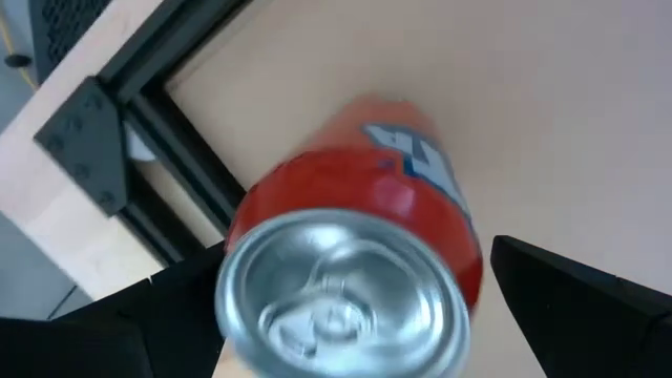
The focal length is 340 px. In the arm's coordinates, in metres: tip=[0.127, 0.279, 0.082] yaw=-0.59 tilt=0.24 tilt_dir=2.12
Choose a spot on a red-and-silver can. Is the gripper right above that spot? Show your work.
Red-and-silver can: at (349, 284)
Where the gripper would land: (370, 251)
Offset right in the picture ≈ 0.001 m
Offset up in the picture ≈ 0.011 m (measured parallel to the ground, though from here the point appears below the landing spot)
Picture right, in the arm's axes = (cos(yaw), sin(yaw)) = (cos(-0.59), sin(-0.59)) = (0.831, -0.556)
Picture up, in the arm's axes = (-sin(yaw), cos(yaw)) = (0.556, 0.831)
Move = offset right × picture right + offset up × picture up = 0.001 × (0.831, -0.556) + 0.011 × (0.556, 0.831) = (0.007, 0.009) m
Target = tip + move = (0.127, 0.279) + (0.007, 0.009) = (0.134, 0.288) m
Distance to move = √(0.007² + 0.009²) = 0.011 m
Lined up (within 0.02 m)? 0.011 < 0.02, so yes
